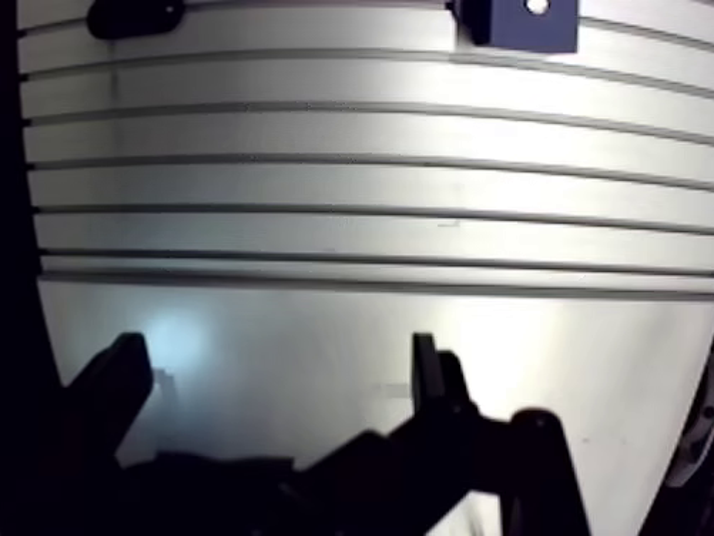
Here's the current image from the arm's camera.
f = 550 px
Q1. How far away does pixel (264, 235) sit from the point where this was shot? (in centimeters)
A1. About 54.0 cm.

Q2. How far into the scene is pixel (207, 291), counting from the camera? (in centimeters)
A2. About 55.0 cm.

Q3. Is pixel (630, 146) at less than 40 cm from the camera? (yes/no)
A3. No.

Q4. Give the depth of pixel (248, 186) relative to the camera. (in centimeters)
A4. About 52.2 cm.

Q5. distance from camera to pixel (301, 230)? (in centimeters)
A5. About 53.6 cm.

Q6. What distance is pixel (473, 143) from the camera at? (in centimeters)
A6. About 49.8 cm.

